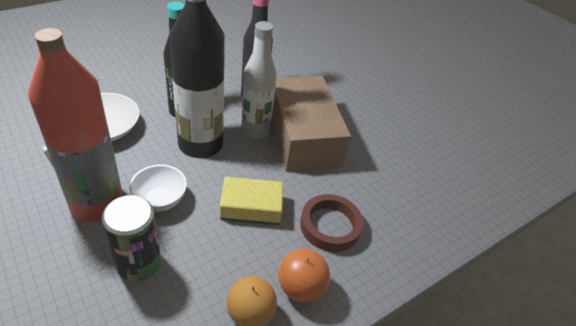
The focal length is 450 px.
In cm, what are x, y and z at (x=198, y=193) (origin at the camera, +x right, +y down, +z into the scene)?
(-15.6, 5.3, 77.8)

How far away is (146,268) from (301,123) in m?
0.366

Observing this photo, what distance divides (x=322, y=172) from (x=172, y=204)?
0.288 meters

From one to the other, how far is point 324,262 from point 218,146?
1.062 ft

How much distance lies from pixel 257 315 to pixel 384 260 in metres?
0.245

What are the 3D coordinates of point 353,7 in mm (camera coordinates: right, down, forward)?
(197, -467, 1350)

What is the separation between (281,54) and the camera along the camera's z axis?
44.27 inches

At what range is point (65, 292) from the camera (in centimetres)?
62.3

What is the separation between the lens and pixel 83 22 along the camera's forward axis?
3.727ft

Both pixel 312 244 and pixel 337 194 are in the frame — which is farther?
pixel 337 194

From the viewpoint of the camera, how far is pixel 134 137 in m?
0.858

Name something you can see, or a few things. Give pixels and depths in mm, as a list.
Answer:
- bottle [74, 128]: 575 mm
- box [308, 124]: 816 mm

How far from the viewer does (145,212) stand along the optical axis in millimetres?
587

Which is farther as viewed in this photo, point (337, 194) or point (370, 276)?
point (337, 194)

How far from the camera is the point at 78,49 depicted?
3.430 ft

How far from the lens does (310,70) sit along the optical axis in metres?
1.087

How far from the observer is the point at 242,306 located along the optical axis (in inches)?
22.93

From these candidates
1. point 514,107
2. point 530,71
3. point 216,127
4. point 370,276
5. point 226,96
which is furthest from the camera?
point 530,71
